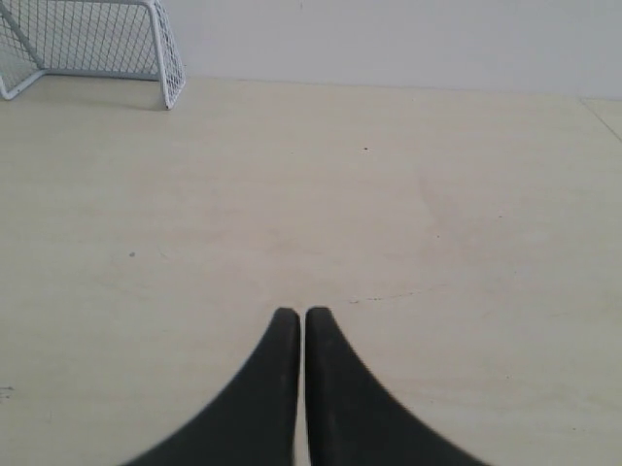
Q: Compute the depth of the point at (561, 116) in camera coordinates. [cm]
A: approx. 60.4 cm
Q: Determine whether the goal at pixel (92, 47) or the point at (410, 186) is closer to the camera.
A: the point at (410, 186)
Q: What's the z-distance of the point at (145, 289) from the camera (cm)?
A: approx. 34.9 cm
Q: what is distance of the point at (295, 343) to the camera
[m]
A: approx. 0.096 m
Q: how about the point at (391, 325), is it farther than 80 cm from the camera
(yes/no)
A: no
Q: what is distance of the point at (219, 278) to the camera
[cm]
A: approx. 36.0 cm
